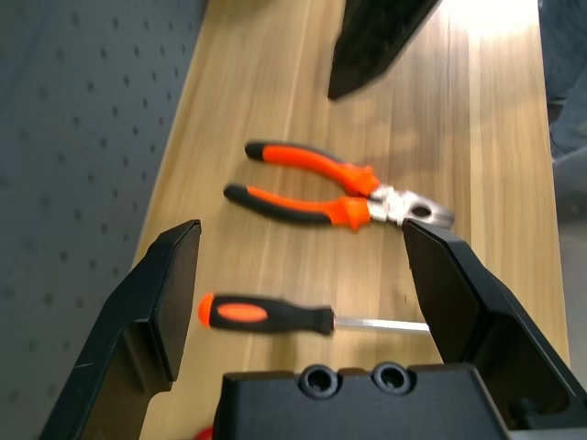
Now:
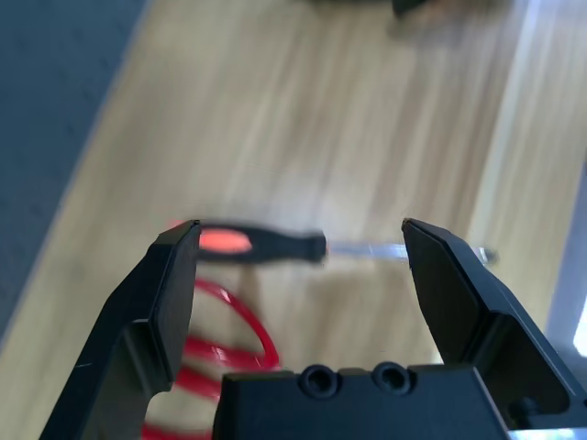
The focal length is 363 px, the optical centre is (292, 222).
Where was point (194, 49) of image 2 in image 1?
[198, 207]
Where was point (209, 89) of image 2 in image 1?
[215, 239]
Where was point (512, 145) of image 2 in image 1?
[489, 243]
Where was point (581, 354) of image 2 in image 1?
out of view
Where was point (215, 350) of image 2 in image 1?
out of view
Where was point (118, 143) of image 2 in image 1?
hidden
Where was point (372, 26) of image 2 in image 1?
[344, 161]
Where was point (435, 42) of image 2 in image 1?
[399, 166]
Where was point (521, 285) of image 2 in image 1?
hidden
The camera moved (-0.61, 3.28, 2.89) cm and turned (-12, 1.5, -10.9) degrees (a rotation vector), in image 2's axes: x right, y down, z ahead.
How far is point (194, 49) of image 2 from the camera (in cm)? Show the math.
Match in image 1: (198, 207)
Lens distortion: small
Without the rotation = (198, 207) rotated by (12, -1.5, 10.9) degrees = (196, 110)
Parallax in y = 110 - 49 = 61 px
Pixels from centre = 110 - 222 = -112 px
Depth = (focal length × move down - pixels from centre × move ahead) / parallax = (363 × 3.28 - (-112) × 2.89) / 61 = (1190.64 - (-323.68)) / 61 = 1514.32 / 61 = 24.8 cm
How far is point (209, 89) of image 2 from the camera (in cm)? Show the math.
Match in image 1: (215, 239)
Lens distortion: small
Without the rotation = (215, 239) rotated by (12, -1.5, 10.9) degrees = (209, 146)
Parallax in y = 146 - 89 = 57 px
Pixels from centre = 146 - 222 = -76 px
Depth = (focal length × move down - pixels from centre × move ahead) / parallax = (363 × 3.28 - (-76) × 2.89) / 57 = (1190.64 - (-219.64)) / 57 = 1410.28 / 57 = 24.7 cm
